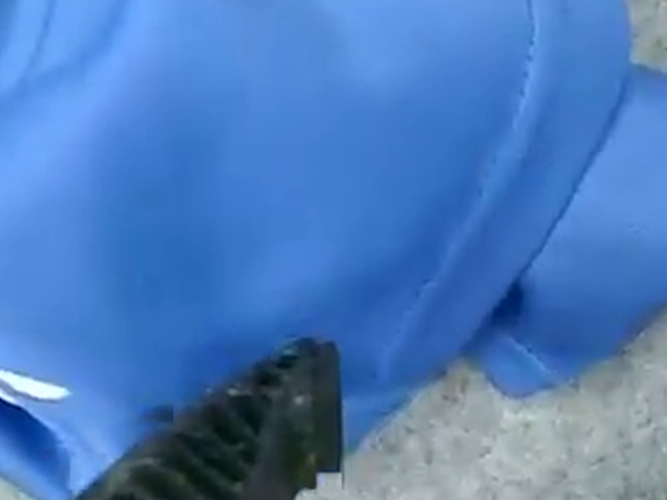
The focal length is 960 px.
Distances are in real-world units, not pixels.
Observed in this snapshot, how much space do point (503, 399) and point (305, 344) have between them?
0.086 meters

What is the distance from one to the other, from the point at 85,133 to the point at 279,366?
39mm

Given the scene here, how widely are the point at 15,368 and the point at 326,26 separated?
0.060 m

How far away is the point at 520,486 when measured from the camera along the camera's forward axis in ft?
0.703

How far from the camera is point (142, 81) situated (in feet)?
0.391

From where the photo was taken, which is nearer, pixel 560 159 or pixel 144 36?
pixel 144 36

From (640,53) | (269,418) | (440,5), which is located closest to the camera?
(269,418)

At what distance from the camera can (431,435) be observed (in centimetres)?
21.1

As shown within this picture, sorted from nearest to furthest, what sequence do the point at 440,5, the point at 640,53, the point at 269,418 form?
the point at 269,418
the point at 440,5
the point at 640,53

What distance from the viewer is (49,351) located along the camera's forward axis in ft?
0.409

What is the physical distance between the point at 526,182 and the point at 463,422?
0.081 metres

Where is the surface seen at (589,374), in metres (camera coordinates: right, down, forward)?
(0.056, 0.027, 0.206)

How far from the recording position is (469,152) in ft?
0.457

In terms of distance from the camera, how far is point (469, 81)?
0.136 m

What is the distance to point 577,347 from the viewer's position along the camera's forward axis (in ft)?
0.568

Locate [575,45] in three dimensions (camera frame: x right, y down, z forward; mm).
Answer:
(37, -31, 143)

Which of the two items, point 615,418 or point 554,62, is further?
point 615,418

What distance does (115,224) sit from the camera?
0.123 m

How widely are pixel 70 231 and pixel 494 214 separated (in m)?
0.062

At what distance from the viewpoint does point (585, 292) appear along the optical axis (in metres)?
0.158

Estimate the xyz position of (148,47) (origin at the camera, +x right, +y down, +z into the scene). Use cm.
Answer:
(-2.3, -2.5, 11.9)

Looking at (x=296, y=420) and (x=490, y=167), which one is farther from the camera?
(x=490, y=167)

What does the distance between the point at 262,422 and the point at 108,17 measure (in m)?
0.055
